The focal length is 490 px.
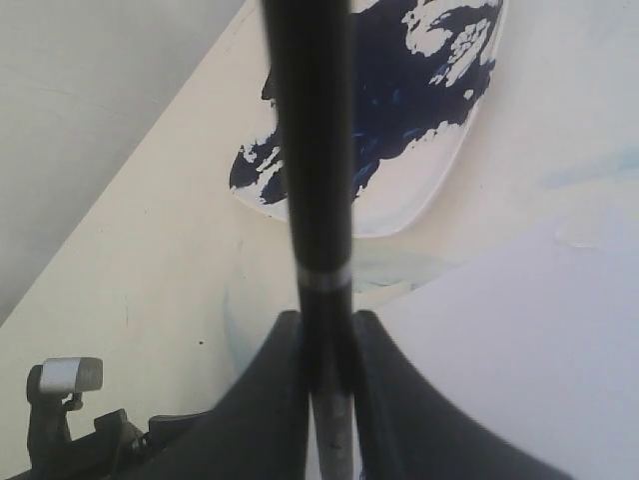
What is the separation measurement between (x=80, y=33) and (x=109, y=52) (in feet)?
0.14

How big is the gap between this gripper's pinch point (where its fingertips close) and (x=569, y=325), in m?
0.17

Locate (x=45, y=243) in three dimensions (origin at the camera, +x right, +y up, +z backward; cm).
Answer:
(-52.5, -4.7, -95.4)

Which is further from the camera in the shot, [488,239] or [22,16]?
[22,16]

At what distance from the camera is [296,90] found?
0.06m

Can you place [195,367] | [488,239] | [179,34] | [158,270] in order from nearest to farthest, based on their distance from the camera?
[488,239] → [195,367] → [158,270] → [179,34]

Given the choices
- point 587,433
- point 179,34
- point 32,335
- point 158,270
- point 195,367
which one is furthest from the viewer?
point 32,335

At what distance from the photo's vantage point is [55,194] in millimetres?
866

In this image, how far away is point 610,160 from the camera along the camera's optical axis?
0.24 meters

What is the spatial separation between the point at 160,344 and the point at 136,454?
0.658 ft

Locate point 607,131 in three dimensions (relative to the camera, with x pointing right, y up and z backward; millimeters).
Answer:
(146, 44, -250)

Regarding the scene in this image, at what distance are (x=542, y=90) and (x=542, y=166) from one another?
4.7 centimetres

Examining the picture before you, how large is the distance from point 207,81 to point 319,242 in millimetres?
588

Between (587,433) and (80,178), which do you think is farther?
(80,178)

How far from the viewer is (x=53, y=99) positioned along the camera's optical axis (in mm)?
725

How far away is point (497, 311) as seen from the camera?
0.863 ft

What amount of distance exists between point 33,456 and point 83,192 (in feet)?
2.11

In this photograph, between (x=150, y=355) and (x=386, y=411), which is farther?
(x=150, y=355)

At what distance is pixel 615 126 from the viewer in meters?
0.25

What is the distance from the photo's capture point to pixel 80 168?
0.84m

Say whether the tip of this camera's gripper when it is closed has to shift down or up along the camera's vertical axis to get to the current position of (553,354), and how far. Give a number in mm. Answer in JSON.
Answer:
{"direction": "down", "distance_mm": 31}

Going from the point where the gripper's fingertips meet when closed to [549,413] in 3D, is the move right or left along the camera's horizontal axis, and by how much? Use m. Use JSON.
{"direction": "right", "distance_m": 0.106}

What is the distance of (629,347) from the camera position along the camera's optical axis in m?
0.22

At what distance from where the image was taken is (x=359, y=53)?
404 mm

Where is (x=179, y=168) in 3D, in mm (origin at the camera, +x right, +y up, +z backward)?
(-171, 62, -604)

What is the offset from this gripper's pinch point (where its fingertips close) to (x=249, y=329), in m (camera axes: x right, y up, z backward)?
(-0.060, -0.059, -0.293)
